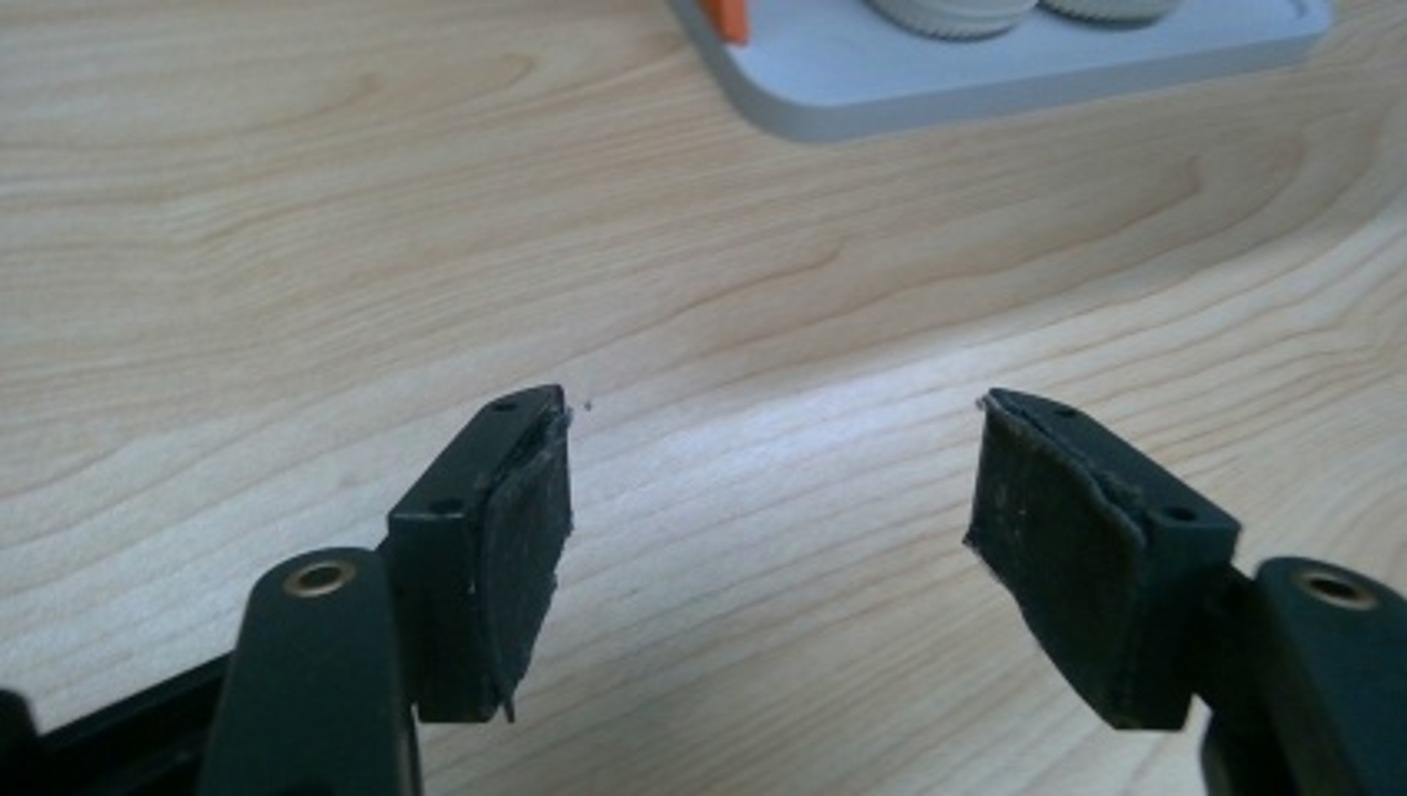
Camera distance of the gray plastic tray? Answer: About 207 mm
